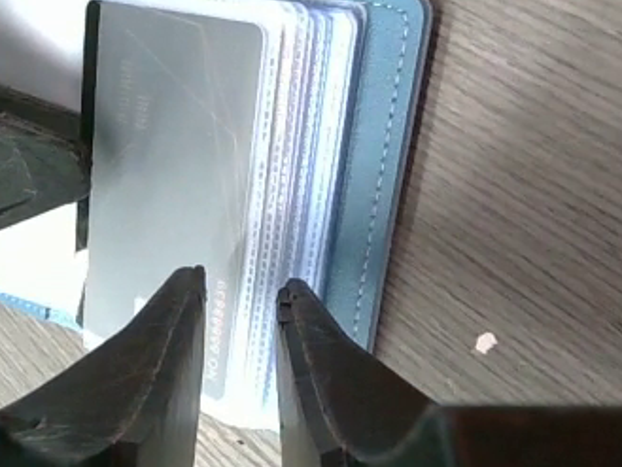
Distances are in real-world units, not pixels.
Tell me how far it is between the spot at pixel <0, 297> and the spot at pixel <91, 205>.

roughly 7.1 cm

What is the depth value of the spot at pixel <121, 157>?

17.3 cm from the camera.

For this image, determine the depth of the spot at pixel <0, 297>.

The camera is 23.0 cm from the spot at pixel <0, 297>.

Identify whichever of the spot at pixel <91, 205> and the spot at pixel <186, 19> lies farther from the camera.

Probably the spot at pixel <91, 205>.

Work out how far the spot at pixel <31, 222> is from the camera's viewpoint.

It's roughly 19.6 cm from the lens.

